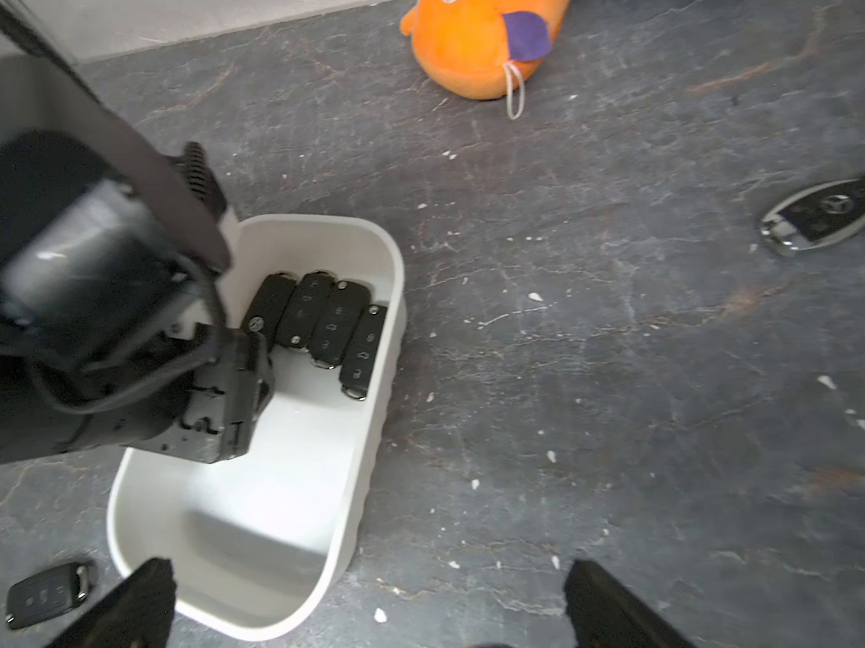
### Where should a text box go to avoid covering the black car key at (x=828, y=212), right or left?
a) right
b) left
b

### After spinning the image half a turn, is the black car key at (x=828, y=212) on the right-hand side?
a) yes
b) no
b

### Would a gripper nudging the white rounded plastic storage box at (x=255, y=519) straight to the image's vertical midline push it left or right?
a) left
b) right
b

